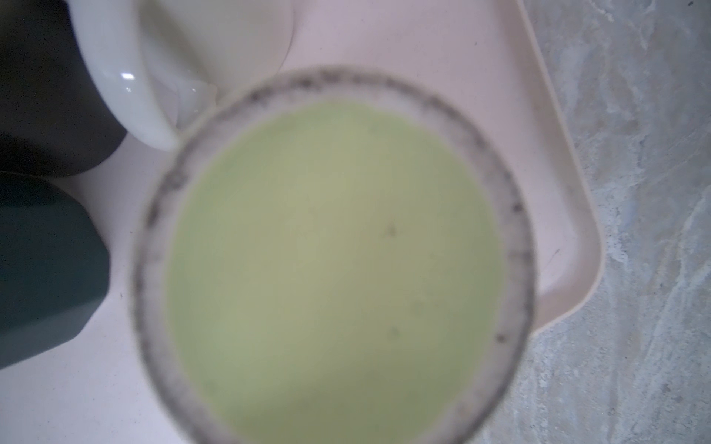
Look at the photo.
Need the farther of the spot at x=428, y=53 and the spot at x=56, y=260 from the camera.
The spot at x=428, y=53 is further.

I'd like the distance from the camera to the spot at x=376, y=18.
Roughly 13.1 centimetres.

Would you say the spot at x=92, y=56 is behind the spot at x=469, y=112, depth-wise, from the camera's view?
no

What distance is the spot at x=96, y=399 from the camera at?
Roughly 12.9 centimetres.

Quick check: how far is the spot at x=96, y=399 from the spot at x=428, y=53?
Straight line: 24.7 centimetres.

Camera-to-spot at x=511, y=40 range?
Roughly 13.5 centimetres.

